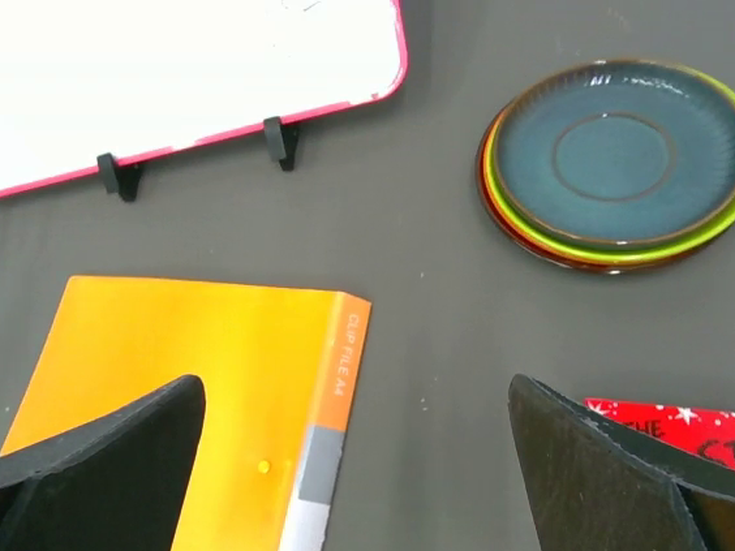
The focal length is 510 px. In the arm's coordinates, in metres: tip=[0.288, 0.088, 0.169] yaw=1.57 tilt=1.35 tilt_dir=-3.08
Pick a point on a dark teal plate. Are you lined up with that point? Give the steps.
Dark teal plate: pixel (622, 155)
Spot straight below the gripper: (427, 475)
Offset right in the picture: about 0.132 m
Offset up in the picture: about 0.175 m
Picture right, in the arm's axes = (cos(yaw), sin(yaw)) = (cos(1.57), sin(1.57)) = (0.001, 1.000)
Picture up, in the arm's axes = (-sin(yaw), cos(yaw)) = (-1.000, 0.001)
Move = offset right * picture right + offset up * picture up = 0.132 * (0.001, 1.000) + 0.175 * (-1.000, 0.001) = (-0.175, 0.132) m
New position = tip + move = (0.288, 0.088) + (-0.175, 0.132) = (0.113, 0.220) m
Distance to move = sqrt((-0.175)^2 + 0.132^2) = 0.219 m
Lined up (within 0.02 m)? 0.219 >= 0.02, so no
